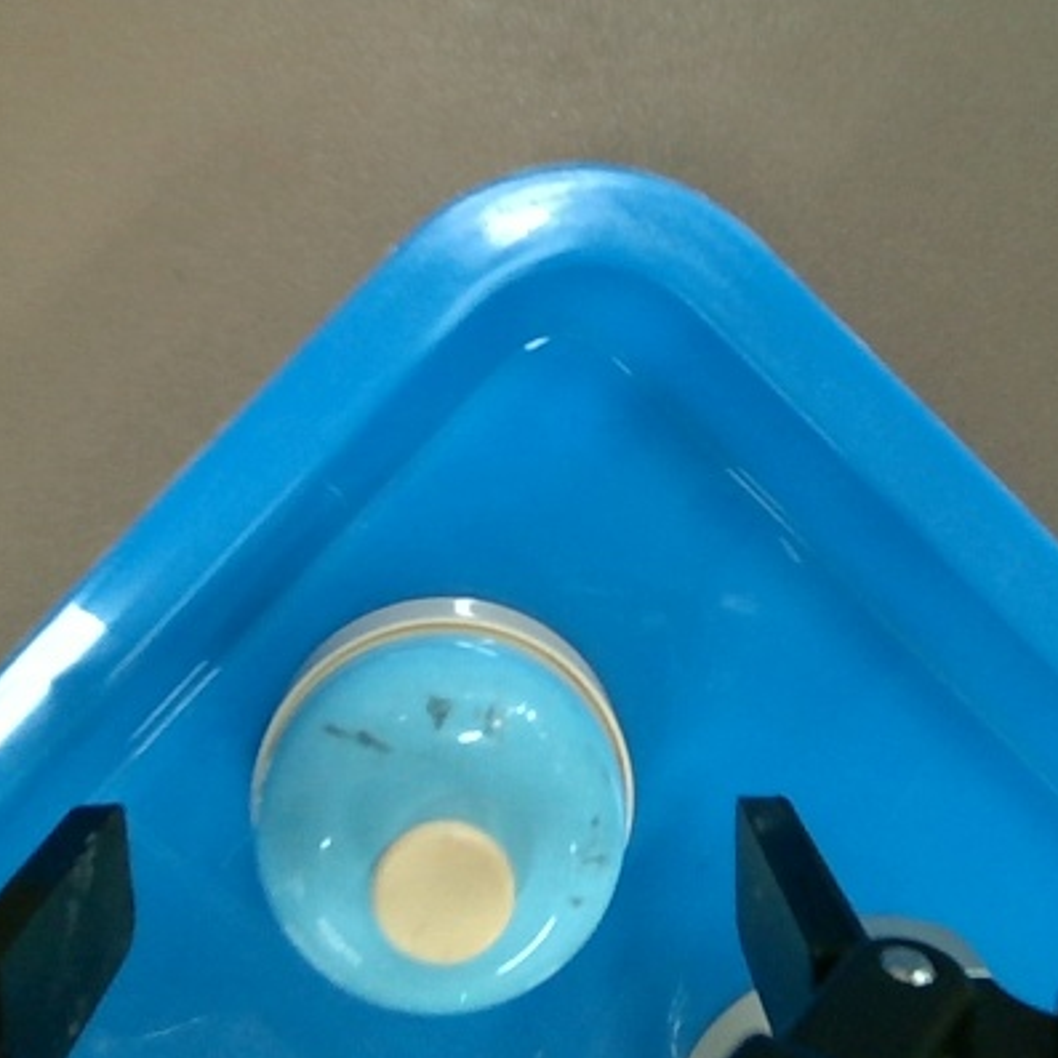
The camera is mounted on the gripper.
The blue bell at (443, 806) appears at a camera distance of 14.9 cm.
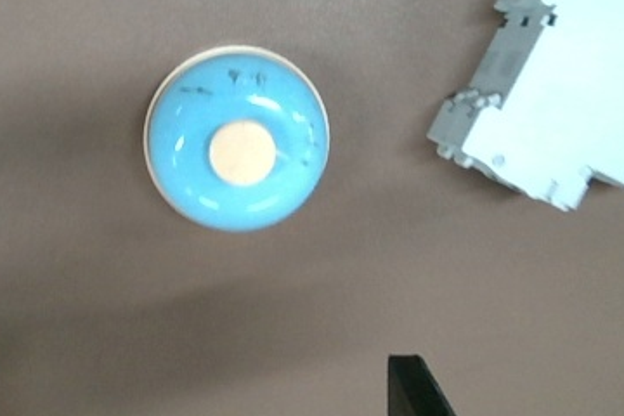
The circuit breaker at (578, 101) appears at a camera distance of 21.0 cm.
